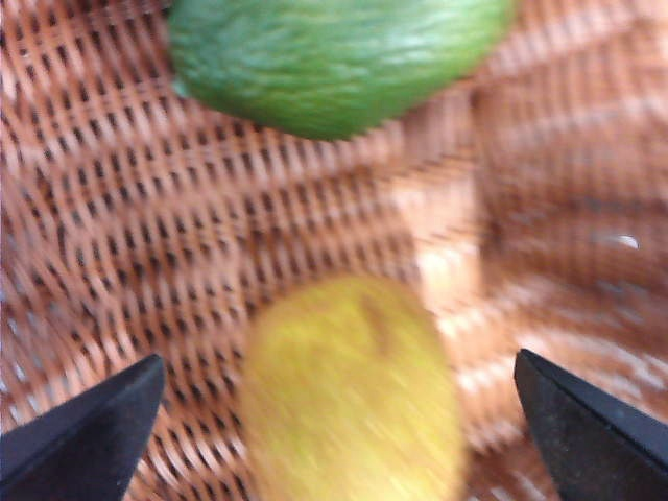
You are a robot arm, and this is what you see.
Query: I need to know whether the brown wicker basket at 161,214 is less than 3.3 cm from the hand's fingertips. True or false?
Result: false
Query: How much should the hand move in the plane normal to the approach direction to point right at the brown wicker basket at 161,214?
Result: left by 5.5 cm, then up by 3.1 cm
